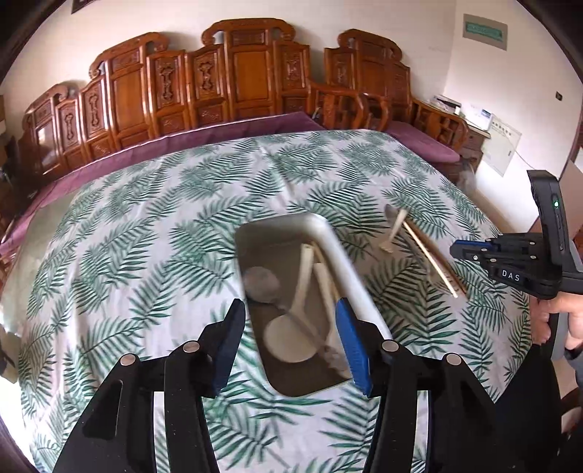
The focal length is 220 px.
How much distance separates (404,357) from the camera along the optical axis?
6.7cm

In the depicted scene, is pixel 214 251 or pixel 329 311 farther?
pixel 214 251

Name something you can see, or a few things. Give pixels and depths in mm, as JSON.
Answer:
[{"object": "metal tray", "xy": [341, 264], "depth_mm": 262}, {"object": "metal spoon", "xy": [261, 280], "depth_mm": 262}, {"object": "cream fork", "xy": [394, 233], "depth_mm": 348}, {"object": "cream ladle", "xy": [288, 342], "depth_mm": 206}]

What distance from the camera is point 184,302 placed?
25.7cm

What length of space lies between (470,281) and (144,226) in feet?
1.917

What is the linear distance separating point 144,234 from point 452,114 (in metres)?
1.730

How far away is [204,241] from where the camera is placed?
32.6 cm

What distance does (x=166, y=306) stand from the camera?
250mm

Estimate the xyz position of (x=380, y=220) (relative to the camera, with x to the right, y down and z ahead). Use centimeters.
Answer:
(15.8, -4.9, 37.6)

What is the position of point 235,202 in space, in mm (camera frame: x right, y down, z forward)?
(-101, -83, 392)

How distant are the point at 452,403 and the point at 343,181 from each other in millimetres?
458

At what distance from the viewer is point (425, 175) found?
1.701 feet

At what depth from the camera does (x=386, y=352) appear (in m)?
0.071

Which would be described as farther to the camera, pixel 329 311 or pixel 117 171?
pixel 117 171

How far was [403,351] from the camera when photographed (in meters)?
0.070

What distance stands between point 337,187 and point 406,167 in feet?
0.871

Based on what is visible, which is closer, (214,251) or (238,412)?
(238,412)

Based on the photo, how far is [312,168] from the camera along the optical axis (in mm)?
484
